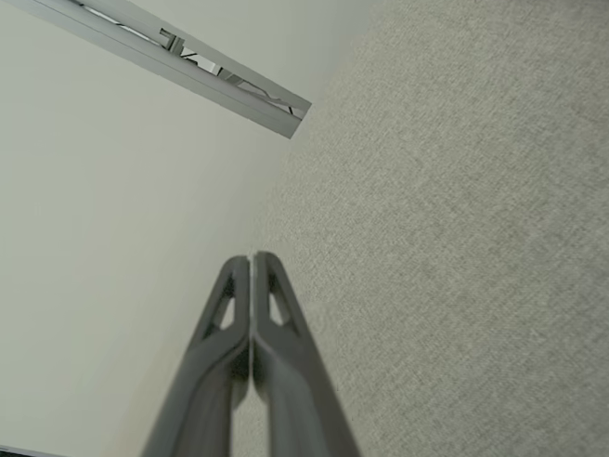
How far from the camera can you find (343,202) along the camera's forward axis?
291mm

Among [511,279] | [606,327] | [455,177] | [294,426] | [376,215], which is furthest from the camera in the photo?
[376,215]

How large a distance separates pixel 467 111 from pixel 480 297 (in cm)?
9.0

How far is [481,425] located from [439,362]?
2.7cm

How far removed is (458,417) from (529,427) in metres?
0.026

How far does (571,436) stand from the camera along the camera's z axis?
0.145m

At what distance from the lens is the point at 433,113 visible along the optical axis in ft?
0.802

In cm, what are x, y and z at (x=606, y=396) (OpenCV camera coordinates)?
(8.3, 4.6, 14.1)

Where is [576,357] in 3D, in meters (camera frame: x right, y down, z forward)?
(0.081, 0.038, 0.151)

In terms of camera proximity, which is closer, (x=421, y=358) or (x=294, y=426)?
(x=294, y=426)

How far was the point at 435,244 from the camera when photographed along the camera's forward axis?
21.1cm

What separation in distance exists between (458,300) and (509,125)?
75 mm

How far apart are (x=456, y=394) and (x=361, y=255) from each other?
91 mm

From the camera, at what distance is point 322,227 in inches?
11.93

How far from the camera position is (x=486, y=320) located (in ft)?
0.586

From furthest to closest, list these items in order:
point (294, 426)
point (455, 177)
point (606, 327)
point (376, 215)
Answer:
point (376, 215) > point (455, 177) > point (606, 327) > point (294, 426)

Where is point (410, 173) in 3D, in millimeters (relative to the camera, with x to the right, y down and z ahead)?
(54, -29, 244)

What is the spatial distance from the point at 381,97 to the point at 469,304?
0.160 metres

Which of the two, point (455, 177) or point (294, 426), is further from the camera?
point (455, 177)

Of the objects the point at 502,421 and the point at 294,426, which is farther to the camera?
the point at 502,421

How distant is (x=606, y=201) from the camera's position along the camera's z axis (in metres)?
0.158

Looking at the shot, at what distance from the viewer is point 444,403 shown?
0.599 ft

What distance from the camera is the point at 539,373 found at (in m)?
0.158
